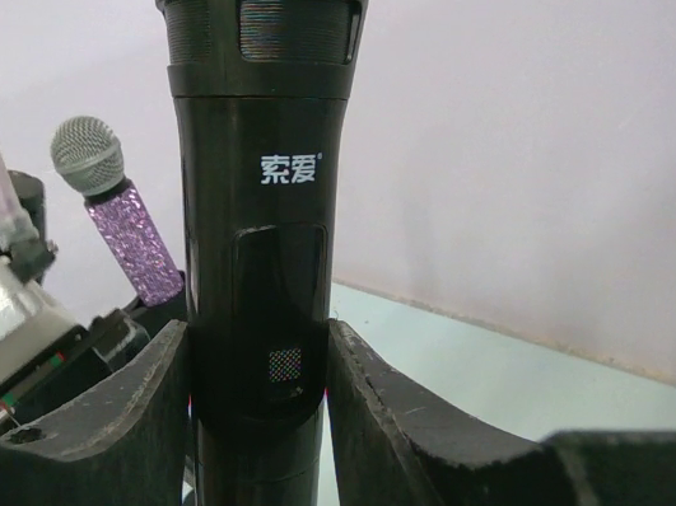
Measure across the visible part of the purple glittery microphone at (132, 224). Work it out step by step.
True span ≈ 15.9 cm
Opposite edges: (66, 122), (177, 293)
Apparent span = sqrt((177 - 66)^2 + (293 - 122)^2) = 204 px
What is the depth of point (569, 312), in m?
0.68
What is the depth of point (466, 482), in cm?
4.6
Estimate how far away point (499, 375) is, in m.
0.69
